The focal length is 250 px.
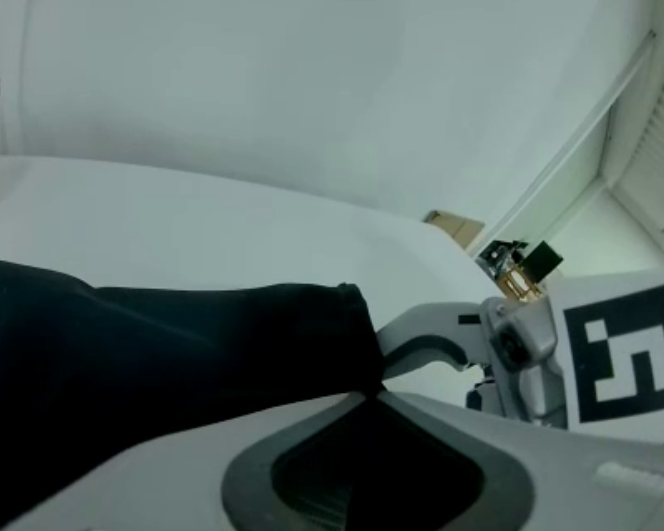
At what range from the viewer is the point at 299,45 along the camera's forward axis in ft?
1.070

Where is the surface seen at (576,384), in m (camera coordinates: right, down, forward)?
(0.100, 0.051, 0.069)

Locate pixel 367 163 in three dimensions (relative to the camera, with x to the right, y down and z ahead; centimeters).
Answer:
(8.2, -25.1, 58.4)

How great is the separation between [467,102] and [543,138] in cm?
69.9

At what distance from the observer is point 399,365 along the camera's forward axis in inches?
5.96

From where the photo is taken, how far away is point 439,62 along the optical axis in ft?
1.395

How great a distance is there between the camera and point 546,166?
42.90 inches

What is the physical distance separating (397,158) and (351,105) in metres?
0.219

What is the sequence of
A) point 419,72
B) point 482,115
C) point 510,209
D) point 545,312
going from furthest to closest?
1. point 510,209
2. point 482,115
3. point 419,72
4. point 545,312

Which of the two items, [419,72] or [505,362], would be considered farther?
[419,72]

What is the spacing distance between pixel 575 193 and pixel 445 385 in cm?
428.9

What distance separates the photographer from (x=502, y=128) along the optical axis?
0.684m

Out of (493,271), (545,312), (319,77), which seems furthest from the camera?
(493,271)

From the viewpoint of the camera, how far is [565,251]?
3057mm

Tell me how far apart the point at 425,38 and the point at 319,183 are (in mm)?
384

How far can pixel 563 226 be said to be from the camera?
120.54 inches

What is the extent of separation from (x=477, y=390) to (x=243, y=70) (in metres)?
0.478

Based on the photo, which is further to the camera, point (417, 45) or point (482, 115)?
point (482, 115)

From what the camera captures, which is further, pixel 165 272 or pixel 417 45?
pixel 417 45

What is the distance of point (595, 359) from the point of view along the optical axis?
66 millimetres

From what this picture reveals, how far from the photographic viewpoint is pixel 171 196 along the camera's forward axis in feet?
0.939

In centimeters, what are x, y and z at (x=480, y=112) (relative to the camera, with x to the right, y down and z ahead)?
(42.1, -46.1, 59.0)

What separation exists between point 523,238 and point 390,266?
356.6 centimetres
